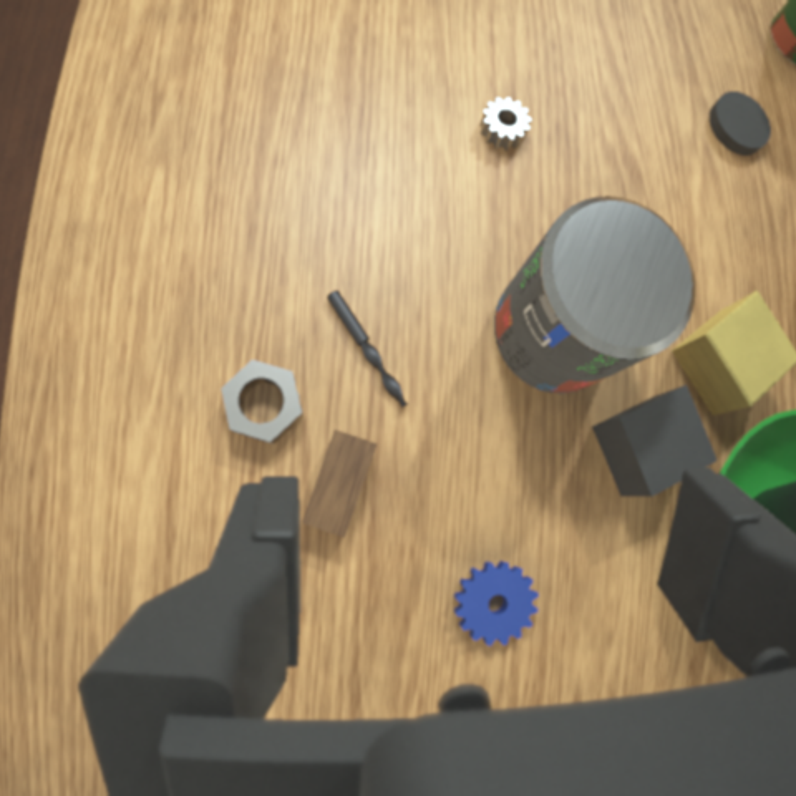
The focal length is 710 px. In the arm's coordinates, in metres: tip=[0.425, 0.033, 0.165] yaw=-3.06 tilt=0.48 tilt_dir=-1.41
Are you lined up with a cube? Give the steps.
Cube: pixel (654, 443)
Going straight down, the gripper lands at: (394, 509)
Error right in the image: about 0.132 m
Error up in the image: about 0.031 m
Image right, in the arm's axes = (cos(yaw), sin(yaw)) = (cos(-3.06), sin(-3.06)) = (-0.997, -0.082)
Image up, in the arm's axes = (-sin(yaw), cos(yaw)) = (0.082, -0.997)
Move = error right * image right + error up * image up = 0.132 * (-0.997, -0.082) + 0.031 * (0.082, -0.997) = (-0.129, -0.042) m
New position = tip + move = (0.425, 0.033) + (-0.129, -0.042) = (0.296, -0.009) m
Length of the move = sqrt((-0.129)^2 + (-0.042)^2) = 0.136 m
Lined up (within 0.02 m)? 0.136 >= 0.02, so no
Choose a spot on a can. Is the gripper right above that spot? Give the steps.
Can: pixel (596, 296)
Going straight down, the gripper lands at: (394, 509)
Error right in the image: about 0.079 m
Error up in the image: about 0.088 m
Image right, in the arm's axes = (cos(yaw), sin(yaw)) = (cos(-3.06), sin(-3.06)) = (-0.997, -0.082)
Image up, in the arm's axes = (-sin(yaw), cos(yaw)) = (0.082, -0.997)
Move = error right * image right + error up * image up = 0.079 * (-0.997, -0.082) + 0.088 * (0.082, -0.997) = (-0.072, -0.094) m
New position = tip + move = (0.425, 0.033) + (-0.072, -0.094) = (0.353, -0.061) m
Length of the move = sqrt((-0.072)^2 + (-0.094)^2) = 0.118 m
Lined up (within 0.02 m)? 0.118 >= 0.02, so no
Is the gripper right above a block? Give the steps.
Block: pixel (339, 483)
Going straight down, the gripper lands at: (394, 509)
Error right in the image: about -0.030 m
Error up in the image: about 0.014 m
Image right, in the arm's axes = (cos(yaw), sin(yaw)) = (cos(-3.06), sin(-3.06)) = (-0.997, -0.082)
Image up, in the arm's axes = (-sin(yaw), cos(yaw)) = (0.082, -0.997)
Move = error right * image right + error up * image up = -0.030 * (-0.997, -0.082) + 0.014 * (0.082, -0.997) = (0.031, -0.011) m
New position = tip + move = (0.425, 0.033) + (0.031, -0.011) = (0.456, 0.022) m
Length of the move = sqrt(0.031^2 + (-0.011)^2) = 0.033 m
Lined up (within 0.02 m)? 0.033 >= 0.02, so no
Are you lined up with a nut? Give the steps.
Nut: pixel (246, 385)
Going straight down, the gripper lands at: (394, 509)
Error right in the image: about -0.079 m
Error up in the image: about 0.067 m
Image right, in the arm's axes = (cos(yaw), sin(yaw)) = (cos(-3.06), sin(-3.06)) = (-0.997, -0.082)
Image up, in the arm's axes = (-sin(yaw), cos(yaw)) = (0.082, -0.997)
Move = error right * image right + error up * image up = -0.079 * (-0.997, -0.082) + 0.067 * (0.082, -0.997) = (0.084, -0.060) m
New position = tip + move = (0.425, 0.033) + (0.084, -0.060) = (0.509, -0.027) m
Length of the move = sqrt(0.084^2 + (-0.060)^2) = 0.103 m
Lined up (within 0.02 m)? 0.103 >= 0.02, so no
